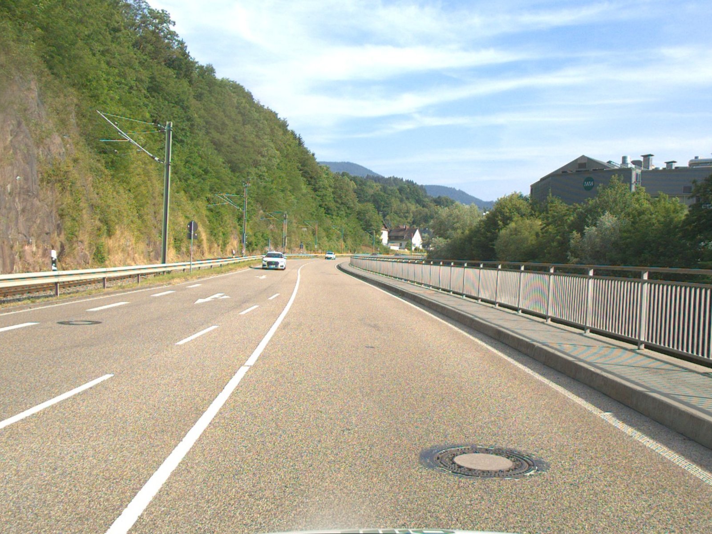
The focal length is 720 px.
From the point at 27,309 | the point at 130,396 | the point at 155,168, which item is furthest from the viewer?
the point at 155,168

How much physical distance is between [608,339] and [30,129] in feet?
115

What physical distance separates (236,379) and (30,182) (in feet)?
104

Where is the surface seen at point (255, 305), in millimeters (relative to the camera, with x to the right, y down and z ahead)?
(-2616, 955, 18737)

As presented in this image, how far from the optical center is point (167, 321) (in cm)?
1455

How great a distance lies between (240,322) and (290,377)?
6.26 m

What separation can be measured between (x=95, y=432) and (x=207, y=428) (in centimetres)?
89

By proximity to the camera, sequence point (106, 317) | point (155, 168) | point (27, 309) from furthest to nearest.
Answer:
1. point (155, 168)
2. point (27, 309)
3. point (106, 317)

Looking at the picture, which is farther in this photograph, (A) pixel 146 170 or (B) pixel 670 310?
(A) pixel 146 170

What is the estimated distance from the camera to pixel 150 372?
28.3 ft

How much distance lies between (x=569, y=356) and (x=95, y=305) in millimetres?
12450

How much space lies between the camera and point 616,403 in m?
7.26

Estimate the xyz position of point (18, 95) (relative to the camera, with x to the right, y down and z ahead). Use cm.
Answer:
(-1798, -867, 3824)

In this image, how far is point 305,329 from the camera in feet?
44.2

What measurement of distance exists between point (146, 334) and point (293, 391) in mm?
5483

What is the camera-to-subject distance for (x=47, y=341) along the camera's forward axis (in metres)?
11.3

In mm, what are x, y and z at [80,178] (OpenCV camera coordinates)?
(-17040, -5230, 44494)

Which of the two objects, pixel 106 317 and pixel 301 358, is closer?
pixel 301 358

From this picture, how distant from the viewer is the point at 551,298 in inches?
603

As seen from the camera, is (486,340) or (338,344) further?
(486,340)

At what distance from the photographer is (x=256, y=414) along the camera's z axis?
6.58 meters

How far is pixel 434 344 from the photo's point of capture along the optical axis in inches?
456

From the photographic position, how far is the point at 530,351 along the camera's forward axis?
35.8 feet
